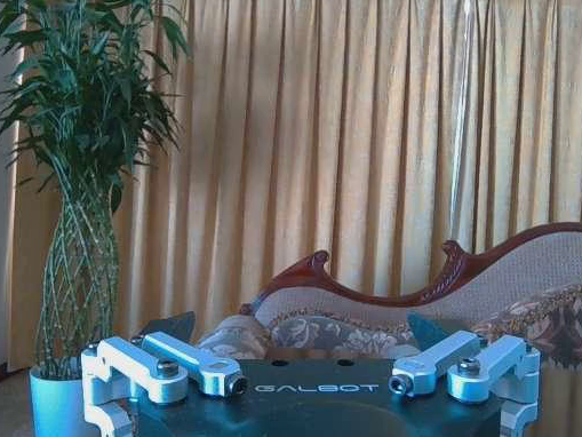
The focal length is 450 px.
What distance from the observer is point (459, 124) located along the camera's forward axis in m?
2.466

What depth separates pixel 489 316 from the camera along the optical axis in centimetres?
181.6

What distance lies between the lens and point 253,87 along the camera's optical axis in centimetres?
253.6

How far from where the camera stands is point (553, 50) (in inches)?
97.62

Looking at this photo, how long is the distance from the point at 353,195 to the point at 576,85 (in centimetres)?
135.2

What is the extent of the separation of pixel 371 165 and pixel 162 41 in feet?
4.526

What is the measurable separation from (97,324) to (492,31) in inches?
98.89

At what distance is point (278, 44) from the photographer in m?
2.526

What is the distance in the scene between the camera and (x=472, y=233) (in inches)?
97.56

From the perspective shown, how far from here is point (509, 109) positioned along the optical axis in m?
2.484

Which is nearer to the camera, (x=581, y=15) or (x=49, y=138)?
(x=49, y=138)

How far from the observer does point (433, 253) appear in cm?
247.3

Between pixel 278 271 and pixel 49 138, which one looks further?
pixel 278 271

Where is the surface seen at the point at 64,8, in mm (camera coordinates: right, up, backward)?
(-901, 835, -1751)

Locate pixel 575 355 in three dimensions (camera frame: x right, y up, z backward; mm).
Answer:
(1012, -486, -1617)

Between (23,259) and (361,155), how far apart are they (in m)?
2.037

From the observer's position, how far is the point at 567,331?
1642 millimetres

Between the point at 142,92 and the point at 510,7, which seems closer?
the point at 142,92

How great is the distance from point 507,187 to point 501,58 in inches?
27.76

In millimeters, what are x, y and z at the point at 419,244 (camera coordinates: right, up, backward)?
(696, -140, -2470)

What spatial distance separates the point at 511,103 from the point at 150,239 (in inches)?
84.84
